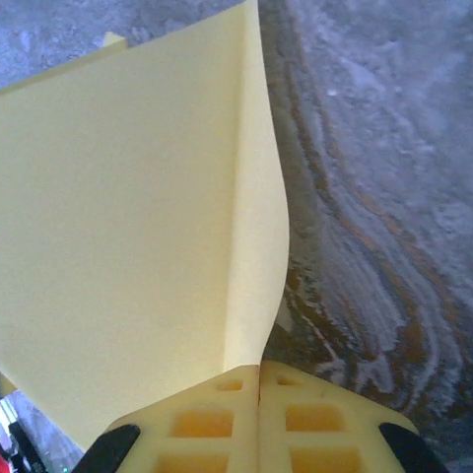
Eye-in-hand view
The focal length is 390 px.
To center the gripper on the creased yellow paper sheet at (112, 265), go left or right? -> Left
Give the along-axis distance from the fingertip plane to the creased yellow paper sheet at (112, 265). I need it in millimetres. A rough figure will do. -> 27 mm
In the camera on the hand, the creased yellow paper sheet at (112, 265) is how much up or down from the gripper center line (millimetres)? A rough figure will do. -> Up by 17 mm
